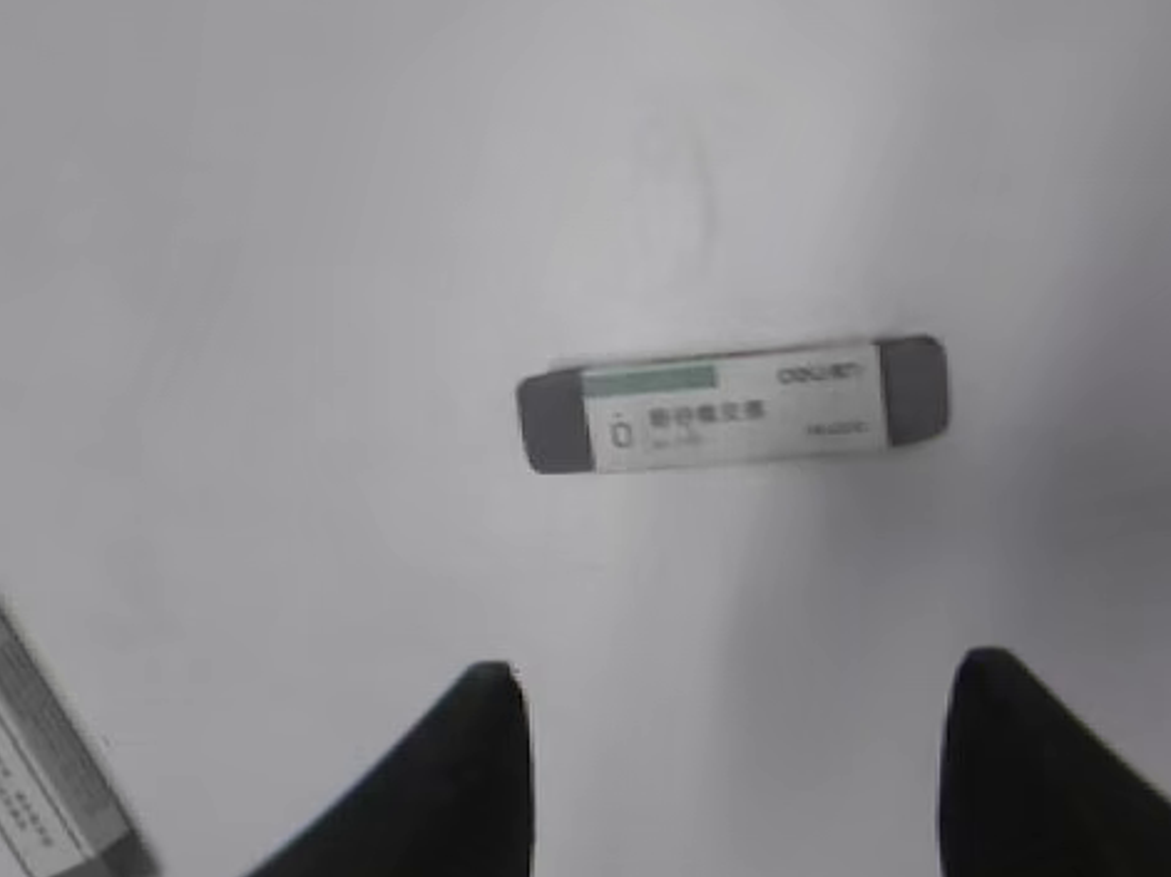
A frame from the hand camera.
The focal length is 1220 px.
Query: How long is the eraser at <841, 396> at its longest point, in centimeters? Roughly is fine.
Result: Roughly 6cm at its longest.
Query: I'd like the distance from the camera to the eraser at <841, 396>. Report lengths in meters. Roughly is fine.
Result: About 0.18m.
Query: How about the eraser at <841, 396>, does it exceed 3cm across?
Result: No.
